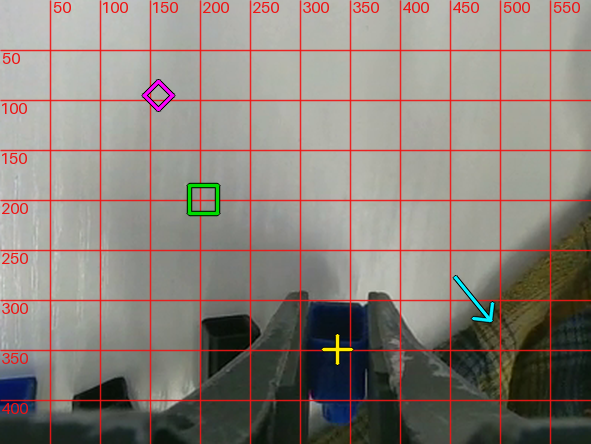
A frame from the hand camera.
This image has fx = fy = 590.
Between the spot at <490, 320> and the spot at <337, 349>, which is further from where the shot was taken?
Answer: spot at <490, 320>
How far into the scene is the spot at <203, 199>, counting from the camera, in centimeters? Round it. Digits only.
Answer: 14
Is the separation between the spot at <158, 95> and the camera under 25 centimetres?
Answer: Yes.
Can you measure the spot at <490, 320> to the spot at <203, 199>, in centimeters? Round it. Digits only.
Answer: 9
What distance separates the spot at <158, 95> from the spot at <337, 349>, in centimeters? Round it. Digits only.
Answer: 7
